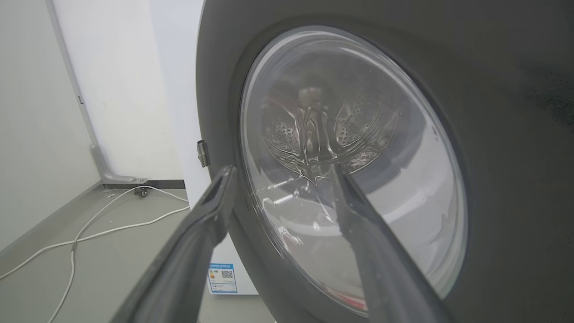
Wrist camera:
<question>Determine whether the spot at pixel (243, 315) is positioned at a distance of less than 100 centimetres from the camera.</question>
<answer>yes</answer>
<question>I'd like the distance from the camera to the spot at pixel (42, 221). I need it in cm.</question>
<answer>I'd say 85.3 centimetres.</answer>
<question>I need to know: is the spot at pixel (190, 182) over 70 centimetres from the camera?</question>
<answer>no</answer>
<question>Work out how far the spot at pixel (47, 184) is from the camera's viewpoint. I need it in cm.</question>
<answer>I'd estimate 87.0 centimetres.</answer>
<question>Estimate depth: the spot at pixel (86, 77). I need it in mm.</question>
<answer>Maybe 949 millimetres.</answer>
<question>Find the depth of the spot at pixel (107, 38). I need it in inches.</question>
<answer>It's roughly 34.8 inches from the lens.</answer>
